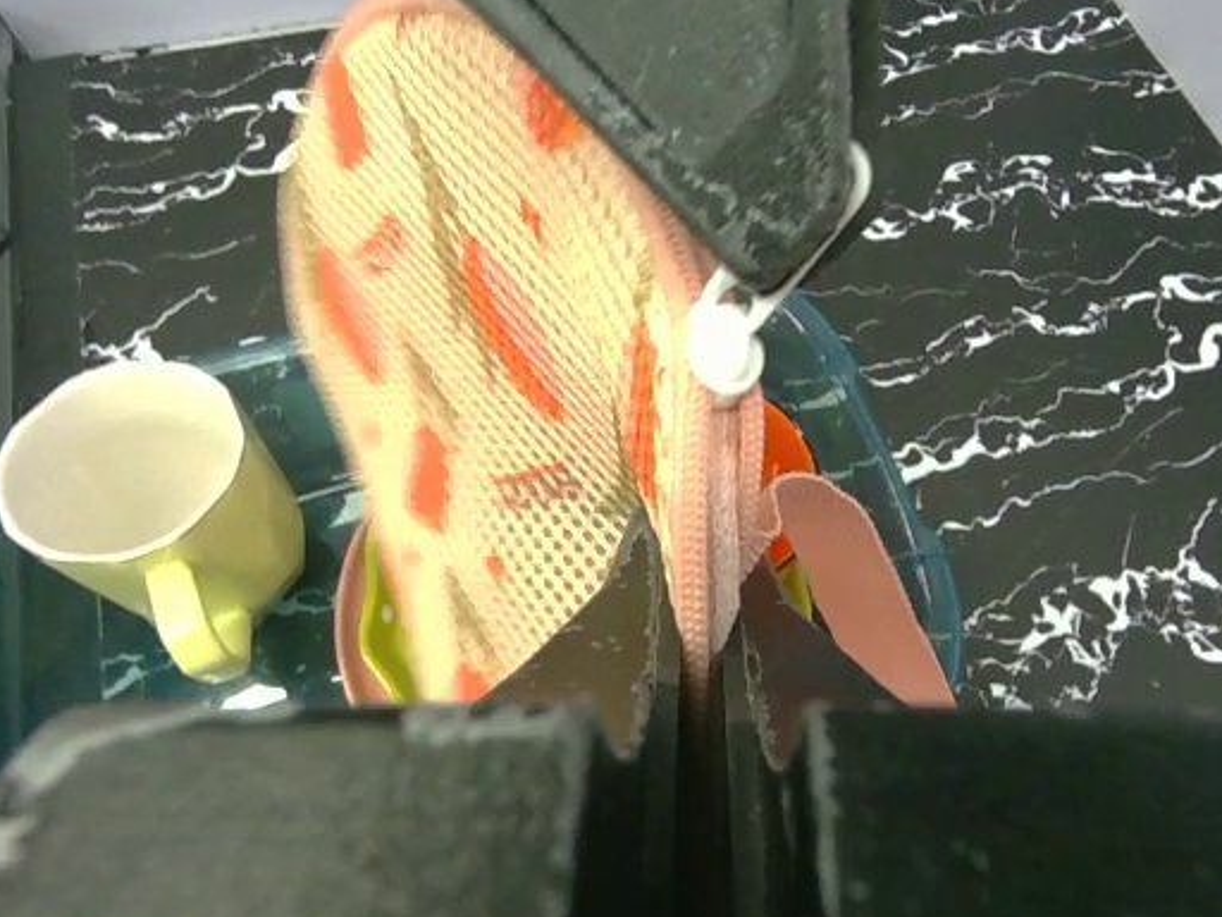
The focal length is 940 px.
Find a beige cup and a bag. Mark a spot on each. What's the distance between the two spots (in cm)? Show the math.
Beige cup: at (137, 483), depth ≈ 35.8 cm
Bag: at (492, 287), depth ≈ 14.7 cm
Difference in the image plane ≈ 19.4 cm
Depth difference = 35.8 - 14.7 = 21.1 cm
Total distance = √(difference in the image plane² + depth difference²) = √(19.4² + 21.1²) = 28.7 cm
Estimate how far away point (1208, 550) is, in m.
0.484
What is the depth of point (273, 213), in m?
0.526
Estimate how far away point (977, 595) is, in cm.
46.0
